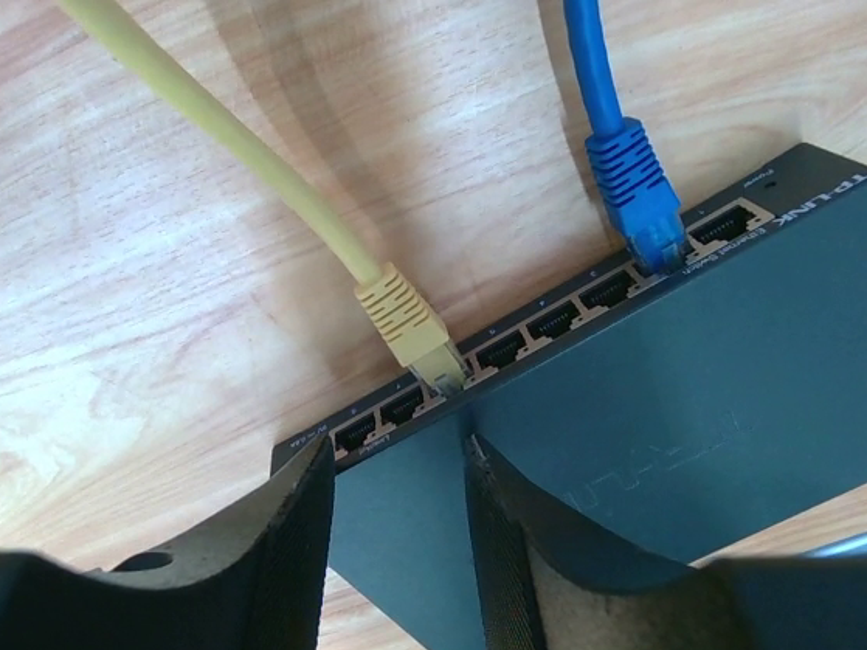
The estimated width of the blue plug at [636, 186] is 13 millimetres.
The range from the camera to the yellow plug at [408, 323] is 138 millimetres.
